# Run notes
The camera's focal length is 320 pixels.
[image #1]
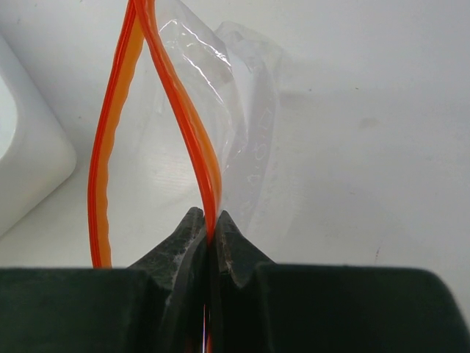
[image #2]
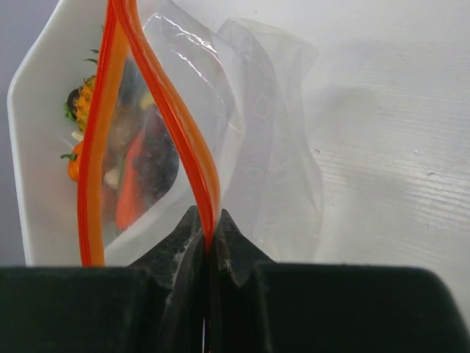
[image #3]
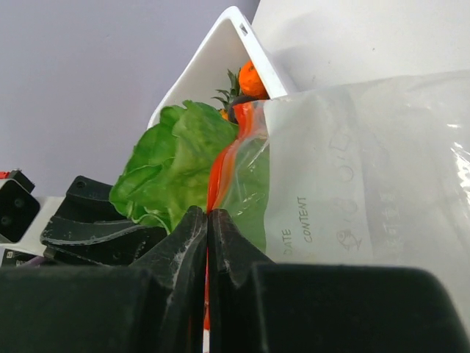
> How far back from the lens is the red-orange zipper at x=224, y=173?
about 6.4 in
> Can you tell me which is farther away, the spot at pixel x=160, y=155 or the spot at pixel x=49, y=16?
the spot at pixel x=49, y=16
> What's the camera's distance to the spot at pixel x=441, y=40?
about 15.7 in
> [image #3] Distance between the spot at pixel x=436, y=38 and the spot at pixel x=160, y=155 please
about 15.4 in
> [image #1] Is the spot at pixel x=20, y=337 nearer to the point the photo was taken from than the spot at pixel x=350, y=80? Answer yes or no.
yes
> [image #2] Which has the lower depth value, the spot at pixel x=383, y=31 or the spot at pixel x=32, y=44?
the spot at pixel x=383, y=31
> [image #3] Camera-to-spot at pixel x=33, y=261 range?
about 10.1 in
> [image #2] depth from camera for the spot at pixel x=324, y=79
about 14.3 in
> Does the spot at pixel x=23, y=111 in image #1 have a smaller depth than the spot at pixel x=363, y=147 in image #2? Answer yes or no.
yes
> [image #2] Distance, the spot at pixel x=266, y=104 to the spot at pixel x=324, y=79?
about 2.8 in
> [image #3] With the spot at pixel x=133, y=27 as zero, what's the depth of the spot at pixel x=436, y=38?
about -8.6 in
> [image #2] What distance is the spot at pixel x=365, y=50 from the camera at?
about 13.4 in
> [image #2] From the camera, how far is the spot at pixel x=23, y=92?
about 21.0 in
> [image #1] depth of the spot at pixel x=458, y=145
about 13.6 in
